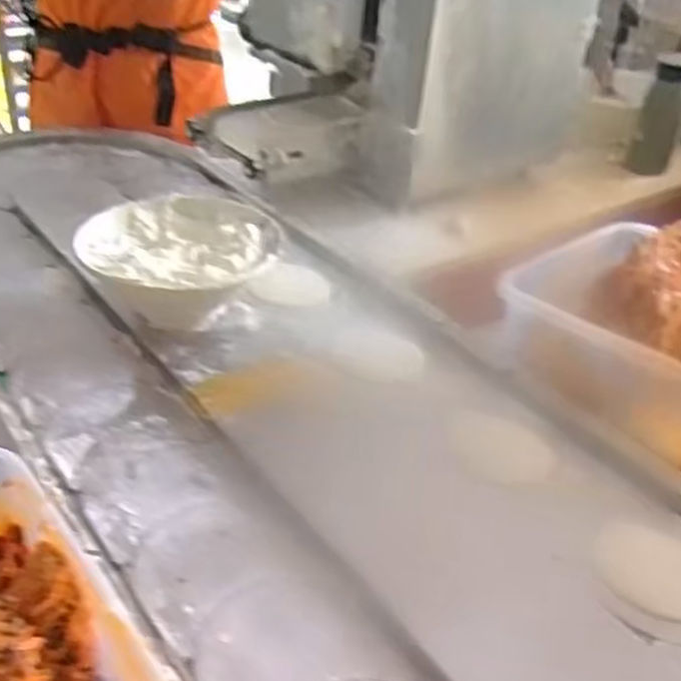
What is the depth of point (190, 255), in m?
0.854
